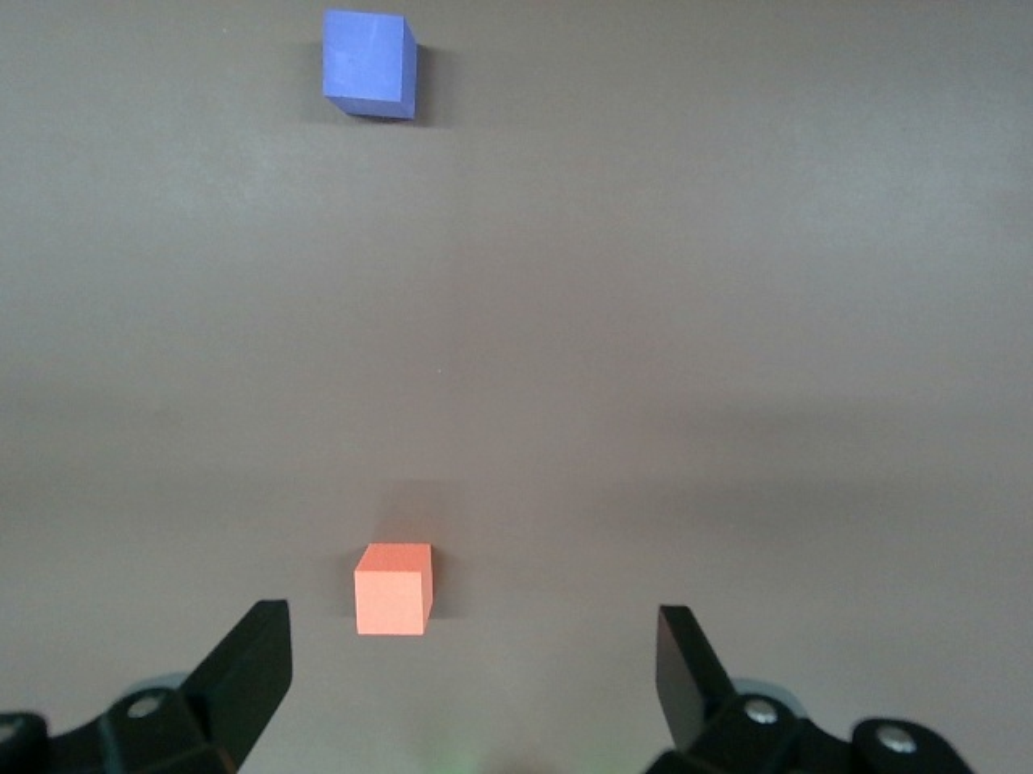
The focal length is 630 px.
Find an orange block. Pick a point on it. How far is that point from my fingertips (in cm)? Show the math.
Where the fingertips would meet: at (479, 616), depth ≈ 16.4 cm
Orange block: at (394, 589), depth ≈ 55.5 cm
Forward = object depth - fingertip depth = 55.5 - 16.4 = 39.1 cm
Right of the fingertips ≈ -10.1 cm
Down from the fingertips ≈ 11.8 cm
Straight-line distance = √(forward² + right² + down²) = √(39.1² + (-10.1)² + 11.8²) = 42.1 cm
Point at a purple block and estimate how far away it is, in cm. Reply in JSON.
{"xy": [368, 63], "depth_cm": 46.4}
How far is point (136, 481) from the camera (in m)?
0.594
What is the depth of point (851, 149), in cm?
53.4
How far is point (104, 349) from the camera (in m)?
0.567
